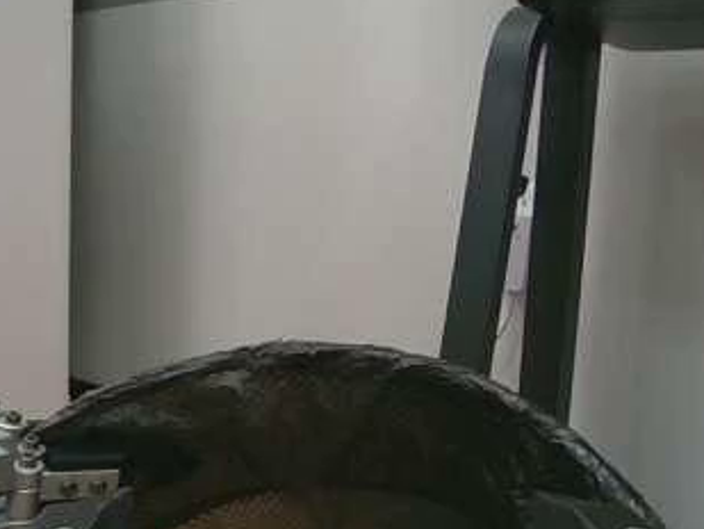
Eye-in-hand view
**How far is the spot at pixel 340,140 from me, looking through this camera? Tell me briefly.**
1.163 metres or so.

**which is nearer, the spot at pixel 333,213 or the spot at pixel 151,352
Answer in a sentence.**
That would be the spot at pixel 333,213.

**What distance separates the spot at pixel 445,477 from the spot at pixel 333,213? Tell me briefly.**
roughly 0.887 metres

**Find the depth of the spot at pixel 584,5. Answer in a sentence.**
The spot at pixel 584,5 sits about 0.685 metres away.

